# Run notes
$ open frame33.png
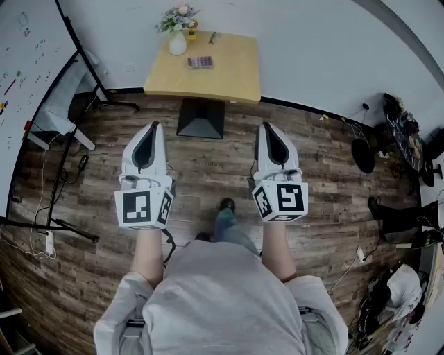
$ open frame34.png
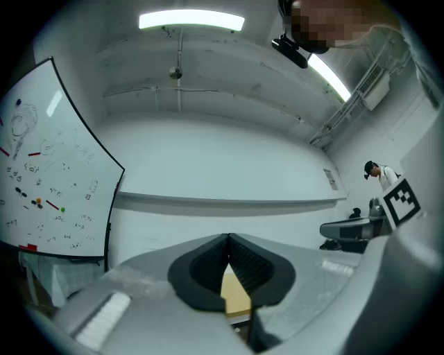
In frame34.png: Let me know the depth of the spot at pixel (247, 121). 1.85 m
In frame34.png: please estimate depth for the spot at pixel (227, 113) 1.71 m
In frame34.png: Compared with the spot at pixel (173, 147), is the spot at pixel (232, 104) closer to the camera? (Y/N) N
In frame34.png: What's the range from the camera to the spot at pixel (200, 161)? 1.18 m
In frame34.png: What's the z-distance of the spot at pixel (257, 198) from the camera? 1.10 m
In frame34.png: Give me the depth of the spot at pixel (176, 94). 1.33 m
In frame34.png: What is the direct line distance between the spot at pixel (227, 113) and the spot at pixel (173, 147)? 1.18 m
